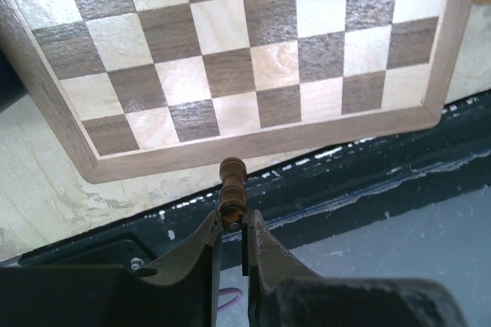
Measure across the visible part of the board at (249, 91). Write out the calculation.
True size: about 29.0 cm
Edges: (29, 91), (447, 91)
Size in the image = 447 - 29 = 418 px
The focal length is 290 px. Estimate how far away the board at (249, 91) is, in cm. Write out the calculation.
Depth = focal length * true size / size in the image = 290 * 29.0 / 418 = 20.1 cm
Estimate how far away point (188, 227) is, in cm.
30.2
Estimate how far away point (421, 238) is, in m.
0.346
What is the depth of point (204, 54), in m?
0.184
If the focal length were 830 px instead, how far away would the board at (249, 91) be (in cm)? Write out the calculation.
Depth = focal length * true size / size in the image = 830 * 29.0 / 418 = 57.6 cm
